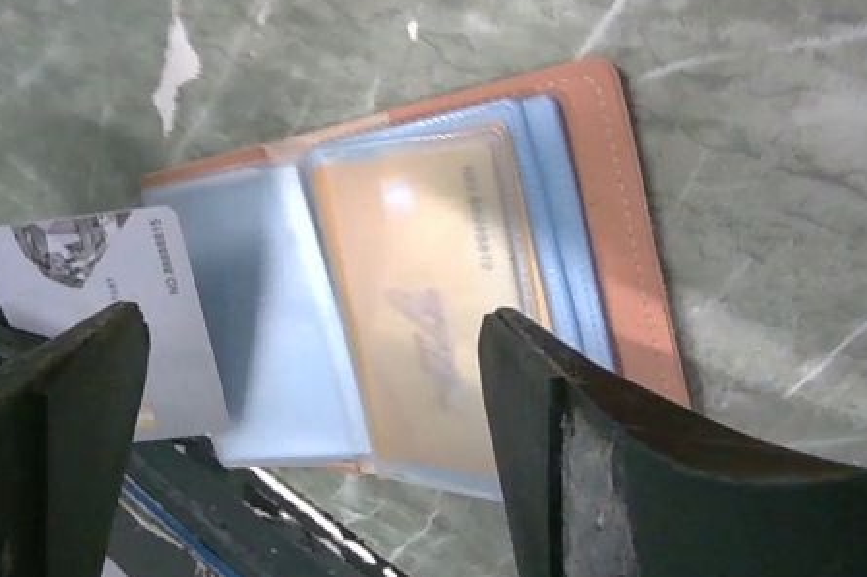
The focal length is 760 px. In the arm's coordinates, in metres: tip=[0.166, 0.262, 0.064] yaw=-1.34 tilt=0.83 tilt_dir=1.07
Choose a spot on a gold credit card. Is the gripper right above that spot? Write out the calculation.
Gold credit card: at (424, 223)
Where the gripper would land: (447, 248)
Gap right in the image ≈ -0.006 m
Gap up in the image ≈ 0.005 m
Image right, in the arm's axes = (cos(yaw), sin(yaw)) = (cos(-1.34), sin(-1.34)) = (0.229, -0.973)
Image up, in the arm's axes = (-sin(yaw), cos(yaw)) = (0.973, 0.229)
Move = gap right · image right + gap up · image up = -0.006 · (0.229, -0.973) + 0.005 · (0.973, 0.229) = (0.003, 0.007) m
Goal = tip + move = (0.166, 0.262) + (0.003, 0.007) = (0.169, 0.269) m
Length of the move = √(0.003² + 0.007²) = 0.008 m
Lined up (within 0.02 m)? 0.008 < 0.02, so yes
